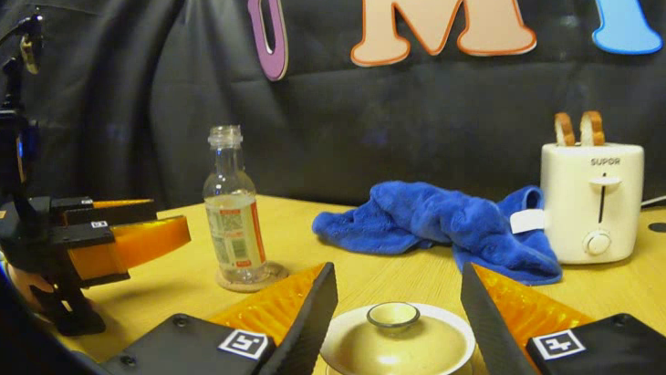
(1) What's the z-distance of the spot at pixel x=596, y=192 from the camera? Measure in m. A rough figure will do. Tell me briefly.
Solution: Estimated at 0.23 m.
(2) What depth would a depth sensor at the camera report for the spot at pixel x=268, y=191? Measure in m. A rough figure will do. Tell me briefly.
Solution: 0.82 m, roughly.
(3) what is distance of the spot at pixel x=630, y=161 to the camera
Measure in m. A rough figure will do. Tell me briefly.
Solution: Roughly 0.19 m.
(4) For this image, determine the depth of the spot at pixel x=377, y=101. Measure in m. A rough figure will do. Tell me briefly.
Solution: 0.58 m or so.
(5) Quick sanity check: the spot at pixel x=334, y=225 more than 0.93 m out from the camera?
Solution: Nope.
(6) which of the spot at pixel x=284, y=36 and the spot at pixel x=432, y=92 does the camera see from farther away
Tell me briefly.
Solution: That would be the spot at pixel x=284, y=36.
